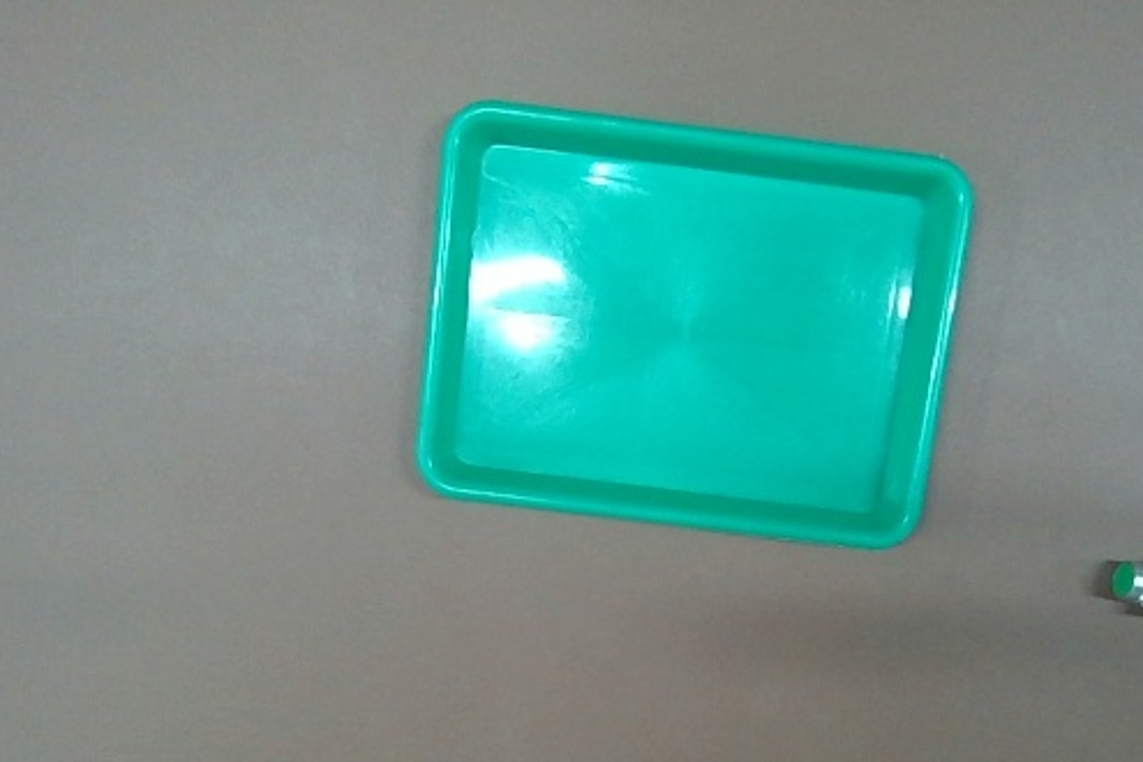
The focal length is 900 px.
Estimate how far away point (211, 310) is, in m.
0.602
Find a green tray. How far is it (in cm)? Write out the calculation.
Position in the image: (691, 324)
Opposite edges: (432, 294), (945, 358)
Apparent span = sqrt((945 - 432)**2 + (358 - 294)**2) = 517 px
True span ~ 33.6 cm
Distance from the camera = focal length * true span / apparent span = 900 * 33.6 / 517 = 58.5 cm
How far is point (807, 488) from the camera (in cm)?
61.9
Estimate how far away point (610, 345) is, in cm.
60.6
